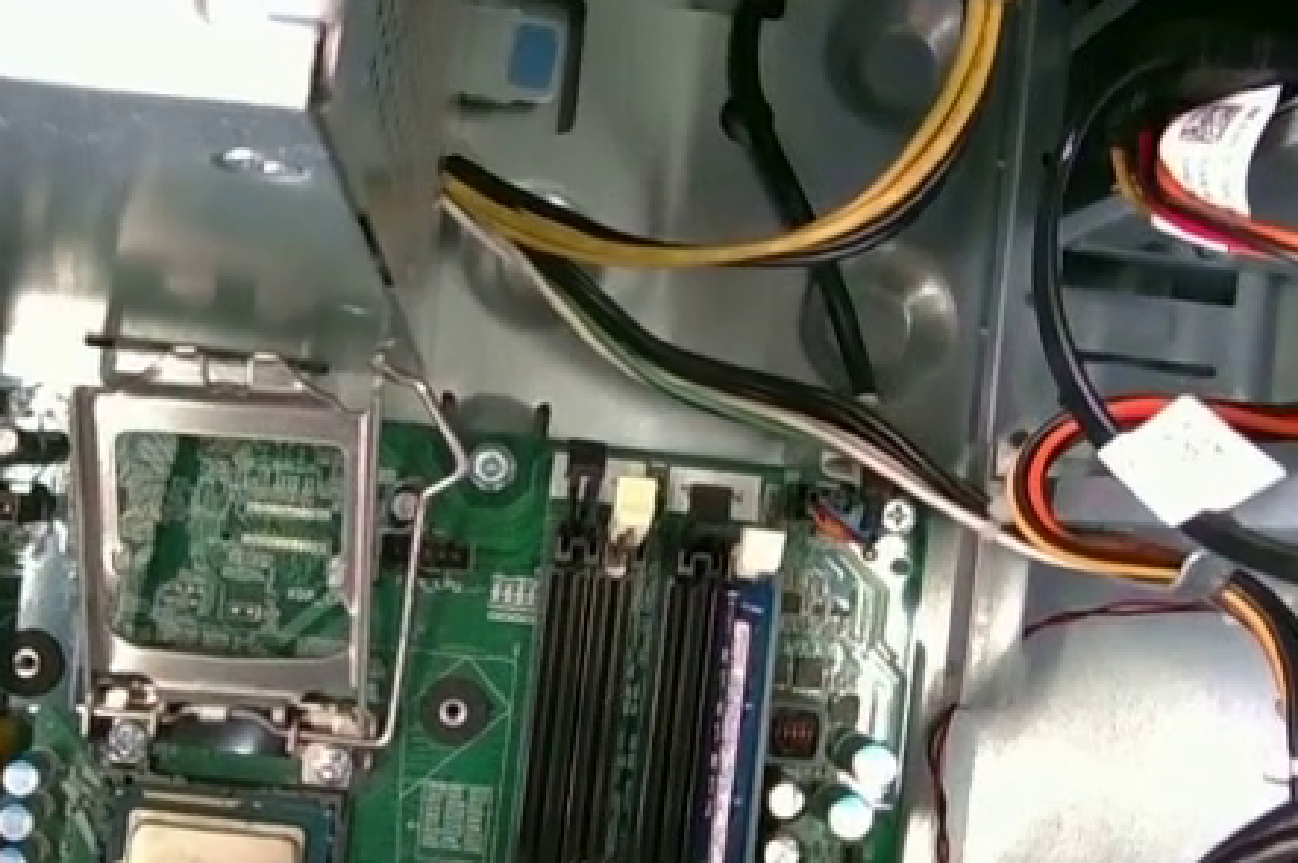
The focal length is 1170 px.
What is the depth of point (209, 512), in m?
0.207
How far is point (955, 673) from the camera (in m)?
0.216
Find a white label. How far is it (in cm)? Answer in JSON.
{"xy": [1187, 462], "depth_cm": 13.5}
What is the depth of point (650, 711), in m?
0.204
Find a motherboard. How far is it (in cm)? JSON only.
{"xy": [33, 741], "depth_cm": 20.5}
